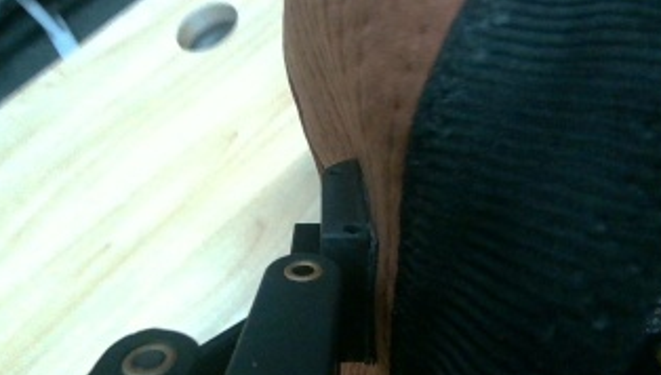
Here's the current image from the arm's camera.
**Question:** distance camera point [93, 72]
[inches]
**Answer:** 14.1

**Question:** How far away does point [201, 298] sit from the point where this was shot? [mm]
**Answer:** 238

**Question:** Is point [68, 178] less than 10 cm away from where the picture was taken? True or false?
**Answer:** false

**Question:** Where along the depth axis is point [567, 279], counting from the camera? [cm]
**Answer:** 5.5

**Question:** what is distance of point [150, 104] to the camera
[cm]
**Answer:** 32.2

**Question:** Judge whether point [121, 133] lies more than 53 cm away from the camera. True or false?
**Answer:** false

